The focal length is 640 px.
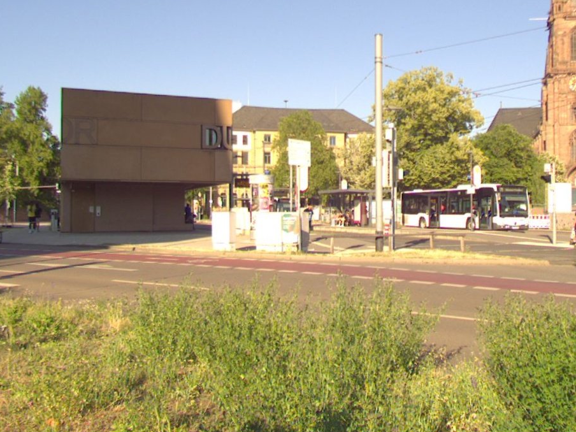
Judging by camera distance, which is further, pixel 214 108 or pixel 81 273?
pixel 214 108

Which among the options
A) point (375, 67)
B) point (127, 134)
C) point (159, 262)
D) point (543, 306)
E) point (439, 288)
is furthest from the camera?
point (127, 134)

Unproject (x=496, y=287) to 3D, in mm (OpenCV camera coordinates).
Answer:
(4012, 1328, 12016)

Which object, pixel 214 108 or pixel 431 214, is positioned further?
pixel 431 214

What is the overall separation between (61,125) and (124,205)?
6.34 meters

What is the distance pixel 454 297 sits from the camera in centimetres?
1074

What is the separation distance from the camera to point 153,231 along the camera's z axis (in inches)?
1535

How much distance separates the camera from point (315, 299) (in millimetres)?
10807

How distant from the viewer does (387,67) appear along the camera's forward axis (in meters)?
21.1

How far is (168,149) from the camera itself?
35.7 metres

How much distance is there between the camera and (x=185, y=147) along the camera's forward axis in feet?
118

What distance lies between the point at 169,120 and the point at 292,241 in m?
19.1

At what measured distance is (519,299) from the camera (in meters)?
10.3

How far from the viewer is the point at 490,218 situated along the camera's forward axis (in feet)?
131

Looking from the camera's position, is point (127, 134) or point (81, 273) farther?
point (127, 134)

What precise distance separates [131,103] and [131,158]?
2945 millimetres

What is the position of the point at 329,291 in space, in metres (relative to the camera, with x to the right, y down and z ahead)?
(0.77, 1.34, 11.71)

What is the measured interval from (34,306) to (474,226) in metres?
33.2

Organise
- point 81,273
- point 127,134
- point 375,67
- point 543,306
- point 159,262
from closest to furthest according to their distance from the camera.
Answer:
point 543,306 < point 81,273 < point 159,262 < point 375,67 < point 127,134

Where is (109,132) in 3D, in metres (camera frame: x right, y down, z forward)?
(-9.49, -4.41, 34.68)

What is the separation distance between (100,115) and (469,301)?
28.2 metres

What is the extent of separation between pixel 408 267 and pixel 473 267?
166cm

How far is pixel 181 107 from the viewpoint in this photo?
35.9 metres
